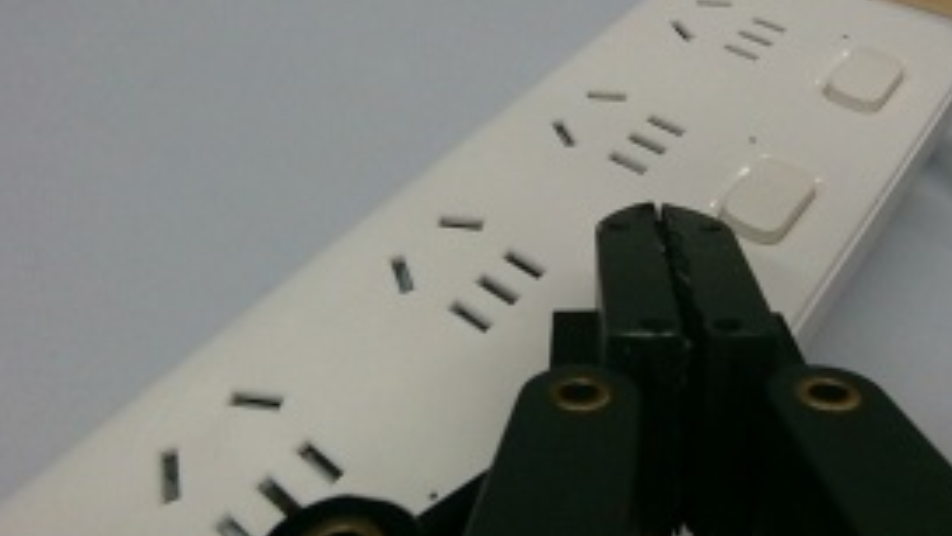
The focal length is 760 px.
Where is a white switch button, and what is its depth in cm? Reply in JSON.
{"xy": [764, 204], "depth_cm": 12.8}
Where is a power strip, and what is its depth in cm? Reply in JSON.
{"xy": [754, 103], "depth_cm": 14.7}
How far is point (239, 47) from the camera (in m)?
0.213
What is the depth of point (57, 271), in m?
0.158
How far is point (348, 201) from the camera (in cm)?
17.2
